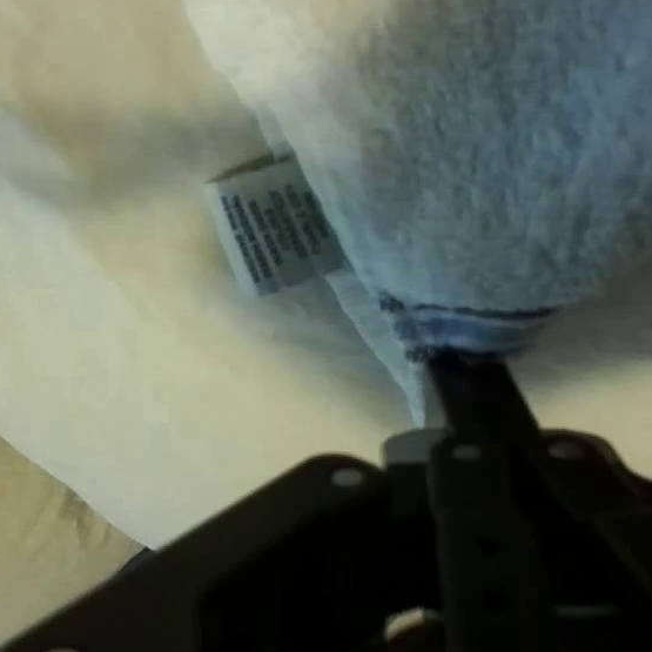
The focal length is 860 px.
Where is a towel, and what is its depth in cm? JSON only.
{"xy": [558, 146], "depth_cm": 13.3}
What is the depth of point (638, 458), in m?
0.227
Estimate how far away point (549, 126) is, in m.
0.132
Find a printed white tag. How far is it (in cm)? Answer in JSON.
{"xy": [275, 224], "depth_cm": 16.7}
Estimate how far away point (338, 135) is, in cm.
13.9
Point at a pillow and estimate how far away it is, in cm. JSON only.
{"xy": [54, 264], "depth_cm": 21.1}
